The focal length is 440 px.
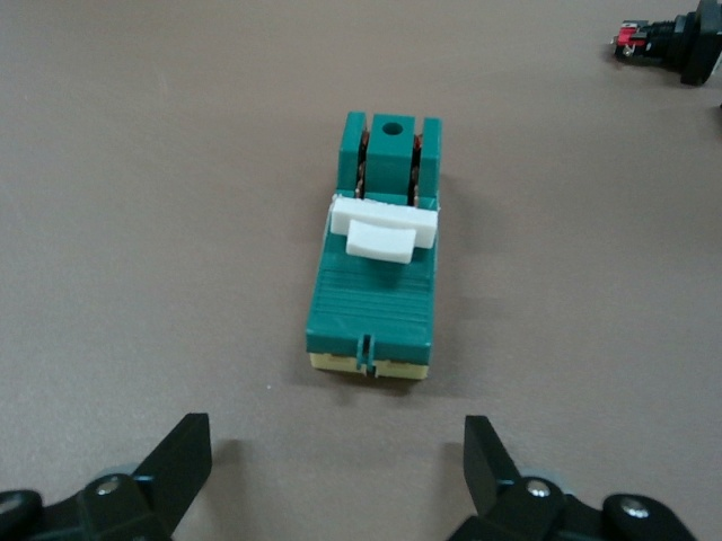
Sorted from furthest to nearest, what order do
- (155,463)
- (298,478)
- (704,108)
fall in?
(704,108) > (298,478) > (155,463)

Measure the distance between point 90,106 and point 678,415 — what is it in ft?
1.153

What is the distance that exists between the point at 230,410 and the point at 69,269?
108mm

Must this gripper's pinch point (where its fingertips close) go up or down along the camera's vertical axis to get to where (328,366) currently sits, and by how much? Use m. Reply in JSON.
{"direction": "up", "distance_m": 0.027}

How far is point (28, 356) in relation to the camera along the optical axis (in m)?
0.175

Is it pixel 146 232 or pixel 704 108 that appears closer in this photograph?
pixel 146 232

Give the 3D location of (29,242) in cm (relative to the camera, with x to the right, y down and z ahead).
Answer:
(-16.2, -1.6, 21.0)

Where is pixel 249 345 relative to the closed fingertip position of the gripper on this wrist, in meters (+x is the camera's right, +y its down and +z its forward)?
(-0.037, -0.034, 0.015)

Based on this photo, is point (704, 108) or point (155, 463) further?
point (704, 108)

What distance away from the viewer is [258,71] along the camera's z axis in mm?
299

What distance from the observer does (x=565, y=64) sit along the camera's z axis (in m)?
0.307

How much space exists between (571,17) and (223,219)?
32.3 cm

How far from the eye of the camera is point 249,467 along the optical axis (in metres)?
0.151

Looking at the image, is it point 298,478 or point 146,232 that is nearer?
point 298,478

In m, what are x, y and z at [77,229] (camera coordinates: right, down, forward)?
(-0.142, -0.023, 0.215)

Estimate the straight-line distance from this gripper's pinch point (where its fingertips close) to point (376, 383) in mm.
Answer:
26

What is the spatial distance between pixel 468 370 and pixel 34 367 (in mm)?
172

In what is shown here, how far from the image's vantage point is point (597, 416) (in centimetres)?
16.3

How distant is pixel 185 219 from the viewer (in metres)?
0.220

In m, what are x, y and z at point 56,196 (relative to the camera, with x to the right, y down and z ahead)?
(-0.162, -0.041, 0.228)

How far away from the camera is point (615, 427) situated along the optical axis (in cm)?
16.0

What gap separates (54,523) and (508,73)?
0.327 metres

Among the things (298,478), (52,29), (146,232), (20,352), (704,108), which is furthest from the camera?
(52,29)

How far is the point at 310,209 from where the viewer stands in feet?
0.736

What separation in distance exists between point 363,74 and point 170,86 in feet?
0.423

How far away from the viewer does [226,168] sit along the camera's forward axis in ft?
0.793

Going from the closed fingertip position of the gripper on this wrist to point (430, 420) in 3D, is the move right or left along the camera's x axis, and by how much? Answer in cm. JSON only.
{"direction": "right", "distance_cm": 3.5}
